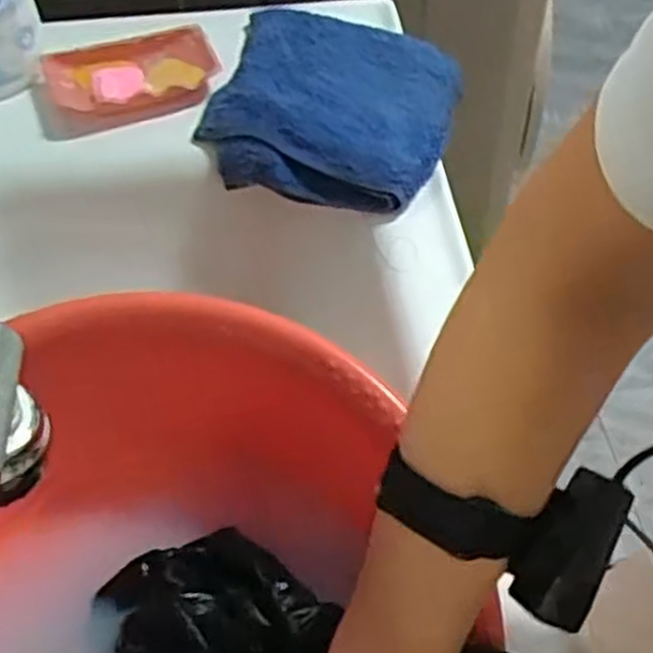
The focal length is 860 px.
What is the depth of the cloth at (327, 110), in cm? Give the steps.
Edge pixels: (210, 96), (443, 154)
True size ≈ 18.9 cm
Apparent size = √((443 - 210)² + (154 - 96)²) = 240 px
Distance = focal length · true size / apparent size = 860 · 18.9 / 240 = 67.7 cm
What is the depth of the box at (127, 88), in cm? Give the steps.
Edge pixels: (35, 99), (219, 62)
True size ≈ 15.0 cm
Apparent size = √((219 - 35)² + (99 - 62)²) = 188 px
Distance = focal length · true size / apparent size = 860 · 15.0 / 188 = 68.6 cm
